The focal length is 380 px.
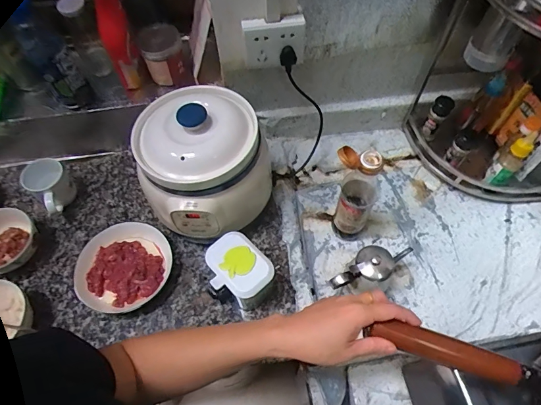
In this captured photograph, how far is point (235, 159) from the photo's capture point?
1.956ft

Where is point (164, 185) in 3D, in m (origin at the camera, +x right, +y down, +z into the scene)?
(-0.165, -0.027, 0.592)

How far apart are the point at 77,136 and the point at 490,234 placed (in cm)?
90.3

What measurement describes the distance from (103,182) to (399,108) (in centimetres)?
67.6

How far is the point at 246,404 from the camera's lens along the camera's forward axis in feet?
3.988

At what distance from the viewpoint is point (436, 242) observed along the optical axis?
755 millimetres

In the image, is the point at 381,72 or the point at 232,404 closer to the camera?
the point at 381,72

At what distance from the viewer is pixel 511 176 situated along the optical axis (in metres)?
0.744

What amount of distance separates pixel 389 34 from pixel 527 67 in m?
0.266

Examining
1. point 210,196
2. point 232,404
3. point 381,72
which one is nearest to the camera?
point 210,196

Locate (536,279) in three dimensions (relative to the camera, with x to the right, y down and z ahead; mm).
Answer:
(500, 144, 711)

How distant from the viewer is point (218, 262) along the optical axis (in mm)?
627

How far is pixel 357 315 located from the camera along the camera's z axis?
37.9 cm

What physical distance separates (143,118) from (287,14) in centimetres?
30.2

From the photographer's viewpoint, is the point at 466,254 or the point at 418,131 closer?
the point at 466,254

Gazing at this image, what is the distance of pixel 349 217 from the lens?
0.682m

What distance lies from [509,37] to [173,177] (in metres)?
0.586

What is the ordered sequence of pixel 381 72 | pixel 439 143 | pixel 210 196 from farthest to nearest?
pixel 439 143 → pixel 381 72 → pixel 210 196

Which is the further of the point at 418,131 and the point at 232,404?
the point at 232,404

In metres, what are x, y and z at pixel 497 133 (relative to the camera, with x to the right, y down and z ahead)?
(0.494, -0.151, 0.824)

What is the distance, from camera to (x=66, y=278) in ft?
2.291

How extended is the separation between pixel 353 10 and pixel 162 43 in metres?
0.377

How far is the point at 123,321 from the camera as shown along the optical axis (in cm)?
66.8
